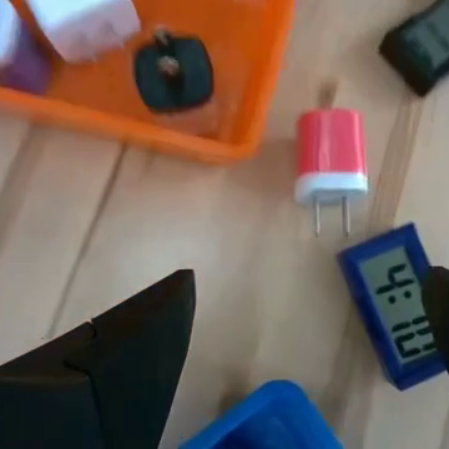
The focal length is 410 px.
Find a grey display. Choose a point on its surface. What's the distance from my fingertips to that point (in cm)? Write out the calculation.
Where the fingertips would meet: at (320, 289), depth ≈ 10.9 cm
Grey display: at (398, 303), depth ≈ 18.2 cm
Forward = object depth − fingertip depth = 18.2 − 10.9 = 7.3 cm
Right of the fingertips ≈ 4.2 cm
Down from the fingertips ≈ 1.9 cm
Distance = √(forward² + right² + down²) = √(7.3² + 4.2² + 1.9²) = 8.6 cm
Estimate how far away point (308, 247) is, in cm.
19.7
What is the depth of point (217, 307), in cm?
19.0
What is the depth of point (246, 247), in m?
0.20
